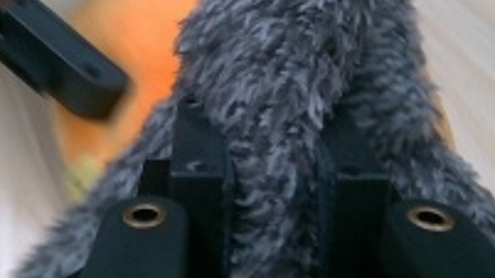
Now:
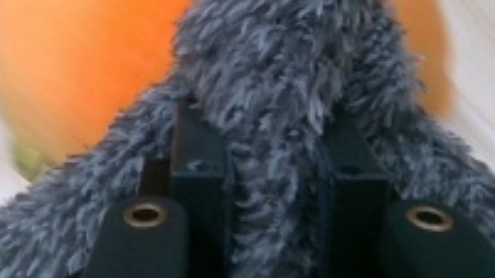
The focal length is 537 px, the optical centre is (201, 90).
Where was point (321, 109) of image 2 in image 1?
moved
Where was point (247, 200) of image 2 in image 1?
moved
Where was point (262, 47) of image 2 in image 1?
moved
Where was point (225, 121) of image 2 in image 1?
moved
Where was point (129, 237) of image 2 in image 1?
on the gripper
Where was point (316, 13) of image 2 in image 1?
moved
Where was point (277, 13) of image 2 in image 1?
moved
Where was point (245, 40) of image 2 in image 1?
moved
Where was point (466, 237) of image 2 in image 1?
on the gripper
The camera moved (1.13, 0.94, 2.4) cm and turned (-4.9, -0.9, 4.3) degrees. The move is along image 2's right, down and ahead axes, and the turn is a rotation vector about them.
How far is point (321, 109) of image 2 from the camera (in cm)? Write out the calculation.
Match in image 1: it moved, so can't triangulate
Estimated depth ≈ 8.3 cm
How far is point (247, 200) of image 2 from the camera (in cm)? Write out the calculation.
Match in image 1: it moved, so can't triangulate
Estimated depth ≈ 7.9 cm
